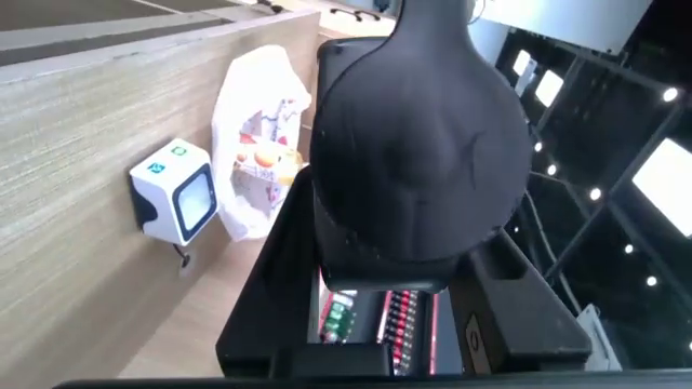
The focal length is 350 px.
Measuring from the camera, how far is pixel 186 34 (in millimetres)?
470

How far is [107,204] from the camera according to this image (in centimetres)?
41.2

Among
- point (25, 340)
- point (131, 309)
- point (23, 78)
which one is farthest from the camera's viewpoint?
point (131, 309)

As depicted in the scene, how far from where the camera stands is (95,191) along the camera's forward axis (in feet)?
1.27

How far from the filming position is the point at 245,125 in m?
0.68

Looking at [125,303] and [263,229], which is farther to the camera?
[263,229]

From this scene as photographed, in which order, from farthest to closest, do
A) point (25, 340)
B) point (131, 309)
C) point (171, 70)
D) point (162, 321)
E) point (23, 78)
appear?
point (162, 321)
point (131, 309)
point (171, 70)
point (25, 340)
point (23, 78)

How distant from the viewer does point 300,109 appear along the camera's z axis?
2.334ft

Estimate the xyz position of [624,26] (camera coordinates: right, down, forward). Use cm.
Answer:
(340.8, -205.2, 436.7)

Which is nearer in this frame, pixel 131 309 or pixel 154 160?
pixel 154 160

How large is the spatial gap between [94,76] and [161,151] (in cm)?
13.6

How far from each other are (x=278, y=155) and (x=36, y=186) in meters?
0.34

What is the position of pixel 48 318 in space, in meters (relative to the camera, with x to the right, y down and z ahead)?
(-0.327, 0.137, 0.381)

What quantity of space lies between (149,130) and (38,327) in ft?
0.81

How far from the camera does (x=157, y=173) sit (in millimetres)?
431

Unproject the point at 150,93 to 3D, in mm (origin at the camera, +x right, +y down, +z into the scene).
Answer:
(-235, -118, 420)

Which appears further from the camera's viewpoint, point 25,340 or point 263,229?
point 263,229

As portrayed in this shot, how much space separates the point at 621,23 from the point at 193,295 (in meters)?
5.68

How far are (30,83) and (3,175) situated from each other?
0.08m

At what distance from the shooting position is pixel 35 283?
0.35 metres

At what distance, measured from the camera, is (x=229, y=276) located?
29.76 inches

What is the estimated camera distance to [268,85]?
1.881 ft

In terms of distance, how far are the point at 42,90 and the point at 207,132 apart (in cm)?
28.0
